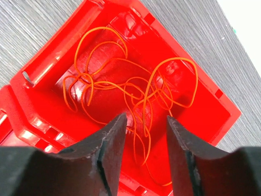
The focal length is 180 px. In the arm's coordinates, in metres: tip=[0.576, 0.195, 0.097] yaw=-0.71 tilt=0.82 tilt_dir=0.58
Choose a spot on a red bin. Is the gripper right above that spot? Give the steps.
Red bin: at (53, 44)
Spot straight below the gripper: (129, 106)
Offset right in the picture ≈ -0.075 m
Offset up in the picture ≈ 0.062 m
Picture right, in the arm's axes = (cos(yaw), sin(yaw)) = (cos(-0.71), sin(-0.71)) = (0.758, -0.652)
Picture up, in the arm's axes = (-sin(yaw), cos(yaw)) = (0.652, 0.758)
Move = offset right × picture right + offset up × picture up = -0.075 × (0.758, -0.652) + 0.062 × (0.652, 0.758) = (-0.016, 0.096) m
Goal = tip + move = (0.576, 0.195) + (-0.016, 0.096) = (0.560, 0.291) m
Length of the move = √((-0.016)² + 0.096²) = 0.097 m
Lined up (within 0.02 m)? 0.097 ≥ 0.02, so no
